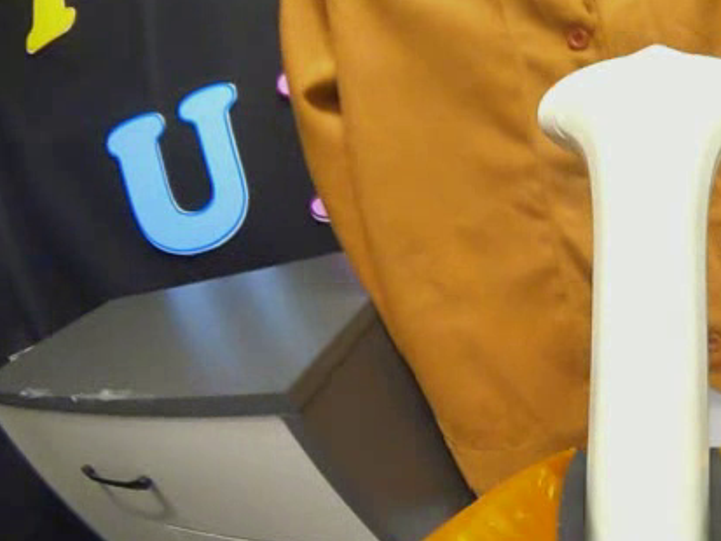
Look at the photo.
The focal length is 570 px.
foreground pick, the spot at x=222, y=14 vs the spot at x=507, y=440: spot at x=507, y=440
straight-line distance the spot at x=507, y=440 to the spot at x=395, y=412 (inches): 3.8
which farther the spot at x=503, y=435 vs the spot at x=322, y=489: spot at x=503, y=435
